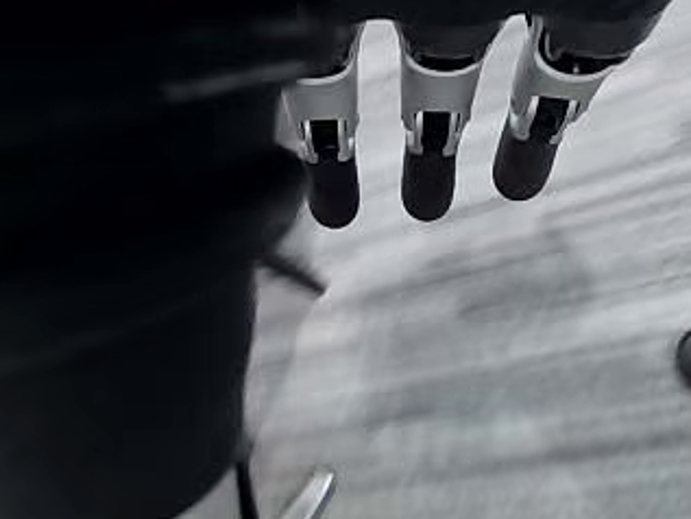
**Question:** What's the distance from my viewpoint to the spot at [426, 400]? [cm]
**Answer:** 62.5 cm, roughly.

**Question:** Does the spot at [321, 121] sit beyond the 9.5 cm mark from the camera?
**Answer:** Yes.

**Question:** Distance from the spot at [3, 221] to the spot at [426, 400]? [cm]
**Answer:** The distance is about 60.0 cm.

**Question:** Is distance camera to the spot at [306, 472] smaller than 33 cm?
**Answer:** No.

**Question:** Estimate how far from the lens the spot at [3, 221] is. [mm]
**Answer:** 49 mm, roughly.

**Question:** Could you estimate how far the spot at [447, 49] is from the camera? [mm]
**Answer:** Maybe 99 mm.

